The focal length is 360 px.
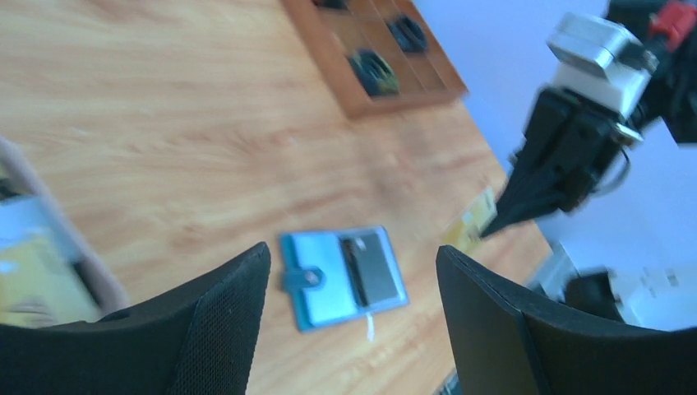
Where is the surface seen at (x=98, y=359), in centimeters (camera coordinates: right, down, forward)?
(-3.7, 2.3, 5.1)

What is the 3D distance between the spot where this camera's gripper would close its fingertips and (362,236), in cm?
28.9

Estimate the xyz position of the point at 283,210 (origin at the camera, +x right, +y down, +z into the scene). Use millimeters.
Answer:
(-81, 10, 404)

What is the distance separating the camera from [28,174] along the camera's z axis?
0.24 m

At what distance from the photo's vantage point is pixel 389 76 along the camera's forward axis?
567 mm

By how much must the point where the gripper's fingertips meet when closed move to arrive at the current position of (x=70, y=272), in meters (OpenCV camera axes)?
(-0.201, 0.032, 0.100)

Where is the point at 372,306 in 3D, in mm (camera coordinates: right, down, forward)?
(20, 120, 403)

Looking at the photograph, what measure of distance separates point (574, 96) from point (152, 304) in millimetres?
308

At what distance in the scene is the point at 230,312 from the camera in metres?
0.10

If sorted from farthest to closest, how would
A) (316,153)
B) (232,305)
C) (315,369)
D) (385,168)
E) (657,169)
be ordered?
(657,169) → (385,168) → (316,153) → (315,369) → (232,305)

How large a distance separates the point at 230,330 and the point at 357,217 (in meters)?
0.37

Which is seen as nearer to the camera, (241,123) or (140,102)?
(140,102)

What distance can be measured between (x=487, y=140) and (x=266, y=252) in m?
0.84

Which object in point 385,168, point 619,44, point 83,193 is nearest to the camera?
point 619,44

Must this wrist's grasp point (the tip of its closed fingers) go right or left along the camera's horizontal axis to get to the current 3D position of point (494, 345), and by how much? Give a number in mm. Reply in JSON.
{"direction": "right", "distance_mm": 35}

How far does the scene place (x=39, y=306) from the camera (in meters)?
0.23

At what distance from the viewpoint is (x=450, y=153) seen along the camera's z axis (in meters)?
0.69

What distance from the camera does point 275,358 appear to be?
328 mm

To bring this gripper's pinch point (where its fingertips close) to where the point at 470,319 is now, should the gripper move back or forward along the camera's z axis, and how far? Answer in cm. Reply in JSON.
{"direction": "back", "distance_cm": 4.6}

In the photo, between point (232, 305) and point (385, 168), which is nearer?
point (232, 305)

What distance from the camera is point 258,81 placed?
46.7 centimetres

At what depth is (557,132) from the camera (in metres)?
0.28

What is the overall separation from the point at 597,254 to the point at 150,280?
866 millimetres

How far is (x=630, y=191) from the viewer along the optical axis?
0.72m

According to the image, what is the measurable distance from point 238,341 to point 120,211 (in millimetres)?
261

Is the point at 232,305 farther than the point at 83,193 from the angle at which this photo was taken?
No

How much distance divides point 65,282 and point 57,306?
1.6 centimetres
